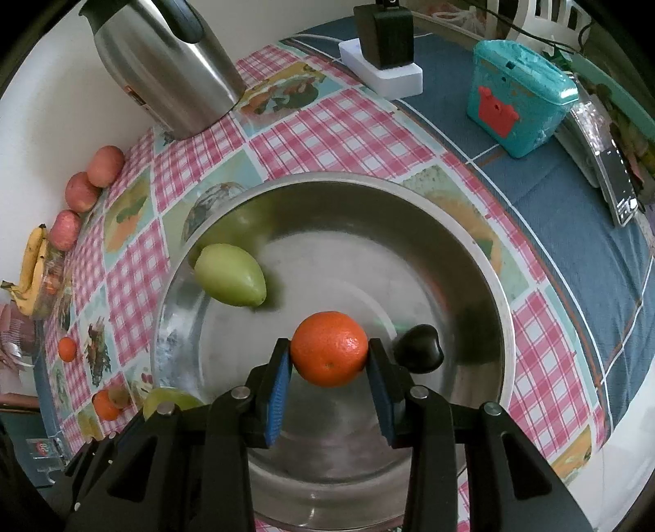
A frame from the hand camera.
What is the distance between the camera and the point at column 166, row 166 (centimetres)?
Approximately 23.3 centimetres
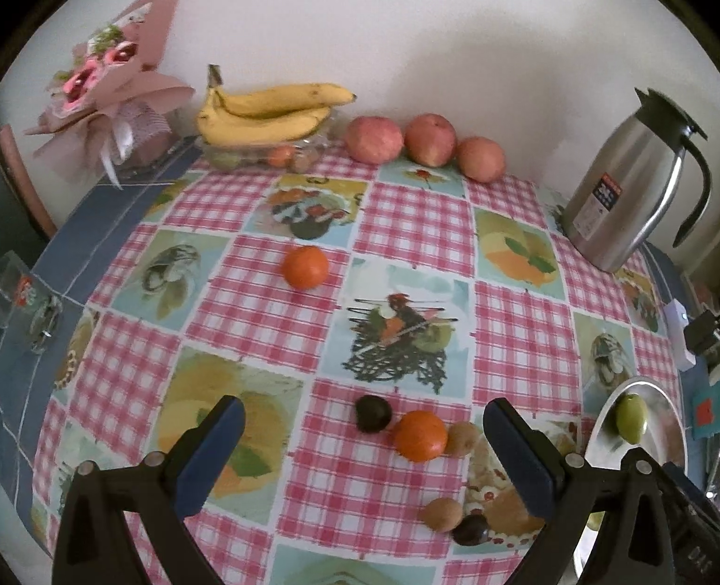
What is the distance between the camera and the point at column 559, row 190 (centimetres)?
Approximately 38.2 centimetres
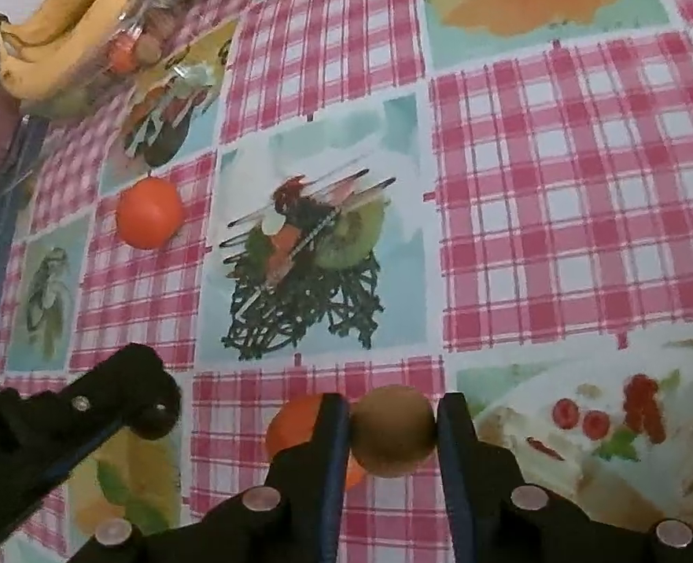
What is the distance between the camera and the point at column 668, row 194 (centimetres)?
Approximately 13.5 centimetres
